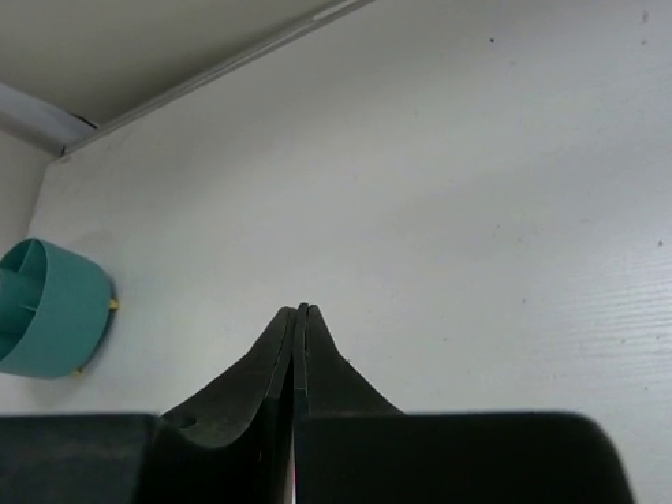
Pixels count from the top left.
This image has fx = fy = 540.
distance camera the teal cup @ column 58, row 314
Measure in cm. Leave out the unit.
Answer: 53.5
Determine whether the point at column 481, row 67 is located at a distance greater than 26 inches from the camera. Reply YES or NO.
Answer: NO
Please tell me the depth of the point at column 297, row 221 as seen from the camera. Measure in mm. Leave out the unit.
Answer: 506
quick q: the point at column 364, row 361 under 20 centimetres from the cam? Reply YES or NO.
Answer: NO
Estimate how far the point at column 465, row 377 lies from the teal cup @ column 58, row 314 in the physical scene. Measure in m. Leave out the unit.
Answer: 0.405
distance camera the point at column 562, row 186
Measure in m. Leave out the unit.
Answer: 0.377
